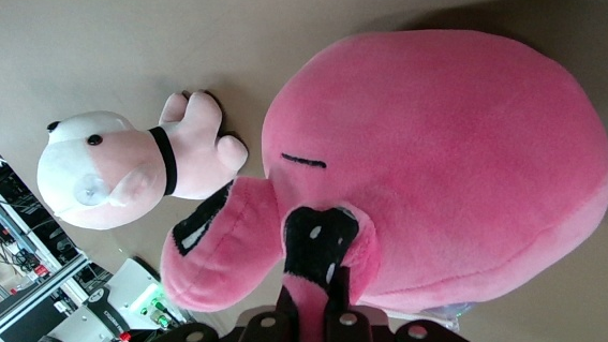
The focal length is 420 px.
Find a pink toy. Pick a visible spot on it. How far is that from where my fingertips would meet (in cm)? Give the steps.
Where the fingertips would meet: pixel (318, 286), depth ≈ 16.4 cm
Pink toy: pixel (440, 160), depth ≈ 17.6 cm
Ahead = object depth - fingertip depth = 17.6 - 16.4 = 1.2 cm
Right of the fingertips ≈ 5.1 cm
Down from the fingertips ≈ -4.9 cm
Distance = sqrt(ahead^2 + right^2 + down^2) = sqrt(1.2^2 + 5.1^2 + (-4.9)^2) = 7.2 cm
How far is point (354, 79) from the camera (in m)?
0.21
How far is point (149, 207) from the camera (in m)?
0.40
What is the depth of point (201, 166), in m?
0.43
